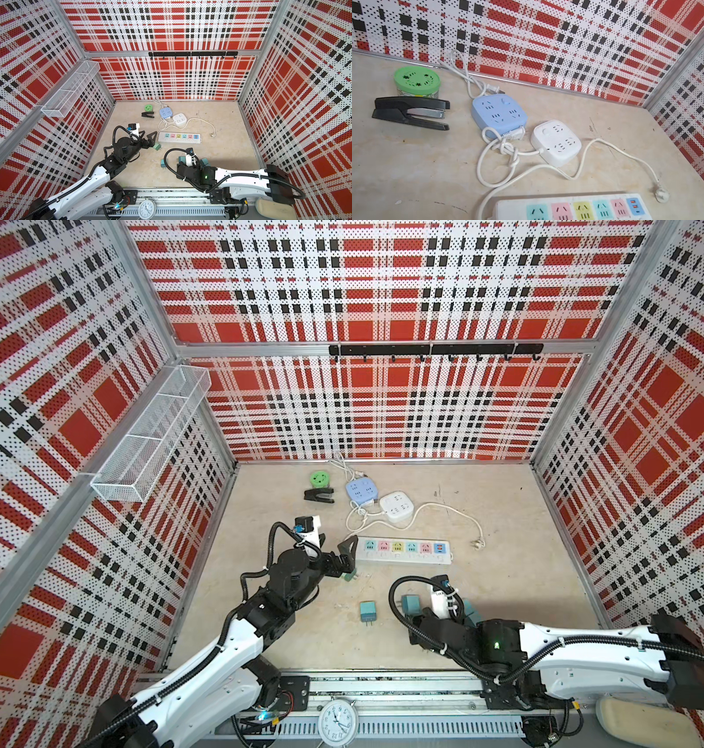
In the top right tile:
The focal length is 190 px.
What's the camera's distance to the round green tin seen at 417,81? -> Estimated at 40.1 centimetres.
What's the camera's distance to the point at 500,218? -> Estimated at 27.1 centimetres.
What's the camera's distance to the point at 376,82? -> Estimated at 44.1 centimetres.
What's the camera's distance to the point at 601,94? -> Estimated at 74.9 centimetres.
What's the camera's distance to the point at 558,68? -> Estimated at 66.4 centimetres.
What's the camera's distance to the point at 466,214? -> Estimated at 29.6 centimetres.
